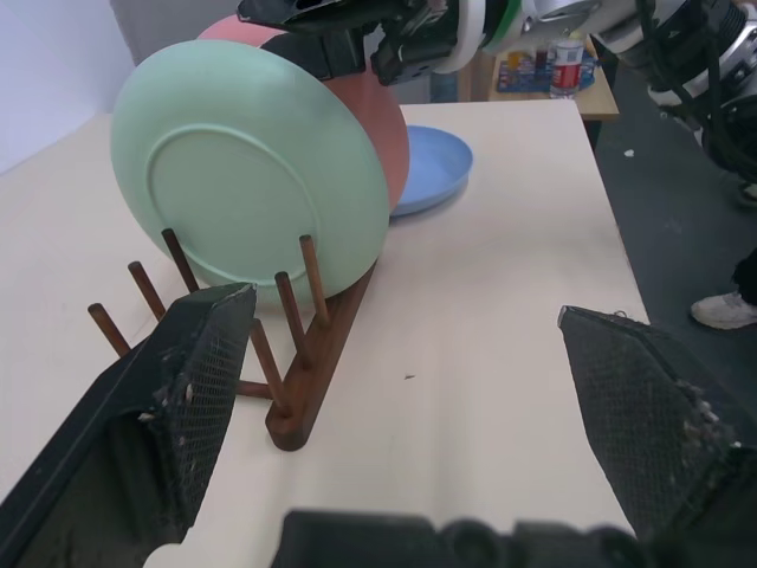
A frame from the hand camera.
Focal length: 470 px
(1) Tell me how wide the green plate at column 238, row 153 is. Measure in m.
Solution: 0.168 m.
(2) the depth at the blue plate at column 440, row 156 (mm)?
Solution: 508 mm.
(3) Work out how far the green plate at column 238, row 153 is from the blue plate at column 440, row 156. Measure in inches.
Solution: 12.2 in.
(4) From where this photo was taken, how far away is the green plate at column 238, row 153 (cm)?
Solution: 24.0 cm.
